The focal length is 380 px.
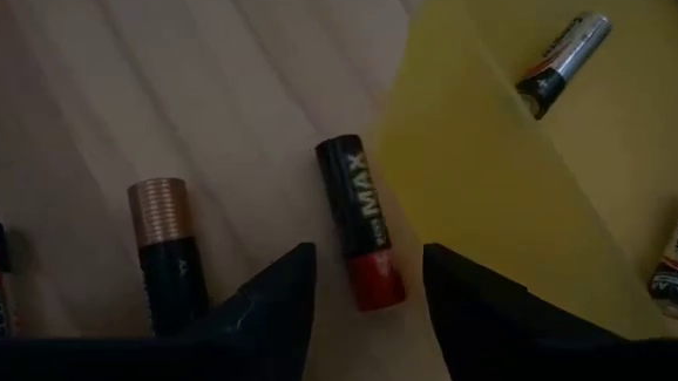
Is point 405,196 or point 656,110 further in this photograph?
point 656,110

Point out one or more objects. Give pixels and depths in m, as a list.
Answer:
- copper-topped battery (167, 246): 0.093 m
- black-and-red battery (359, 222): 0.104 m

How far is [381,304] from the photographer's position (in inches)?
4.02

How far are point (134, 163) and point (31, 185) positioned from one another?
0.084ft

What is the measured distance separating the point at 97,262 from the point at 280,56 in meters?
0.080

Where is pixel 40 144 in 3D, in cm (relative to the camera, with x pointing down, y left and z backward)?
(-1.2, 8.1, -10.1)

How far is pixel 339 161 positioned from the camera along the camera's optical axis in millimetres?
107

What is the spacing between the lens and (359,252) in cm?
10.3

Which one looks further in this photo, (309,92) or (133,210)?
(309,92)

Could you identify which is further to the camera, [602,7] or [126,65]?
[602,7]

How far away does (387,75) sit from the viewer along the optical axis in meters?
0.131

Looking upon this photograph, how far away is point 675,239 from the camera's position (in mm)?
129

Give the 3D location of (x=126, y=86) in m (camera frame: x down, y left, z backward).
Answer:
(-0.030, 0.062, -0.110)

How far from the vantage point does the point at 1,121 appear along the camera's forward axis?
10.0 centimetres

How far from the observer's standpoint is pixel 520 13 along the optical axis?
0.484 feet

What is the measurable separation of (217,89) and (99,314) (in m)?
0.070

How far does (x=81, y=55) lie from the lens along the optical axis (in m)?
0.109

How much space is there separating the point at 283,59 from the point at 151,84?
4.1cm
